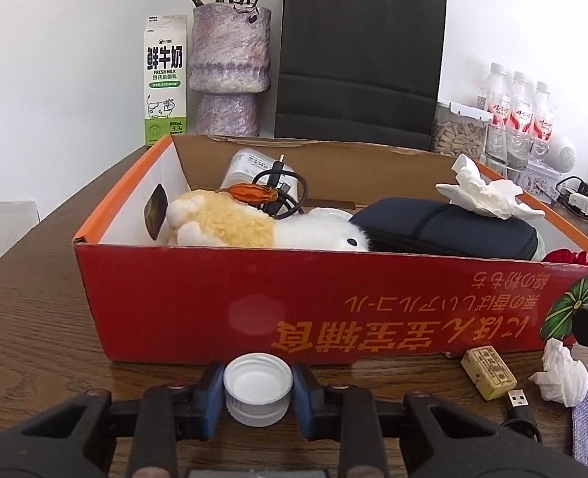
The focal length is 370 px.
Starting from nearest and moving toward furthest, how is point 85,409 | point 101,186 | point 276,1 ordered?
point 85,409
point 101,186
point 276,1

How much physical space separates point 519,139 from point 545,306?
1.511 ft

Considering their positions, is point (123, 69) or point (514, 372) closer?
point (514, 372)

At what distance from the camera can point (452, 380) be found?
18.3cm

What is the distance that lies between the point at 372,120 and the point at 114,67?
50.4 cm

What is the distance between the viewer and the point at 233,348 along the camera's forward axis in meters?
0.169

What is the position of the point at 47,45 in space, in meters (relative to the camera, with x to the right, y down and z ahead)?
(-0.509, -0.439, 0.574)

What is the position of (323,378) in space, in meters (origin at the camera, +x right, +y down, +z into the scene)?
(0.016, 0.071, 0.178)

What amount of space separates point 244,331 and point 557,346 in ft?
0.624

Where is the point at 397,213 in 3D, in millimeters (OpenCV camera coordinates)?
(76, -20, 262)

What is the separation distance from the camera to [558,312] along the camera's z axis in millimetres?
190

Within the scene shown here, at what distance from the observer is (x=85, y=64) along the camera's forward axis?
1.987 ft

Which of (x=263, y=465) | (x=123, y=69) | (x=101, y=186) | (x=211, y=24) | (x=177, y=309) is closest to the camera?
(x=263, y=465)

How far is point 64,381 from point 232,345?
94mm

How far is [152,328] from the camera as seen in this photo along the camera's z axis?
157 mm

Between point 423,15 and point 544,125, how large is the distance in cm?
35.4

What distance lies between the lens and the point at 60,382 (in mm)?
151

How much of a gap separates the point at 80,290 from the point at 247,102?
0.439 meters

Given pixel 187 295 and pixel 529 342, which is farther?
pixel 529 342

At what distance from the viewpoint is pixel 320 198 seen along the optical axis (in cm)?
38.7

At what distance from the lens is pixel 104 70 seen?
616 mm

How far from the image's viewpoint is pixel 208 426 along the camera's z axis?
3.53 inches

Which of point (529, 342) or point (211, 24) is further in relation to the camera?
point (211, 24)
